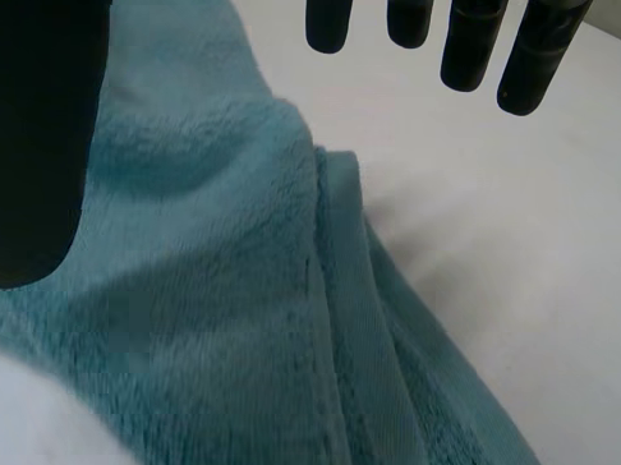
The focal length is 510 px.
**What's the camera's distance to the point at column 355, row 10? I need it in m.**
~0.447 m.

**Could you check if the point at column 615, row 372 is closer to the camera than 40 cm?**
Yes.

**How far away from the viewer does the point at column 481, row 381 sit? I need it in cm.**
~19.6 cm.

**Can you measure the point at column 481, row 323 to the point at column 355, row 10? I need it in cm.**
~33.1 cm.

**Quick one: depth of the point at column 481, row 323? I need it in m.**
~0.219 m.

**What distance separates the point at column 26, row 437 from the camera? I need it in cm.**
~15.0 cm.

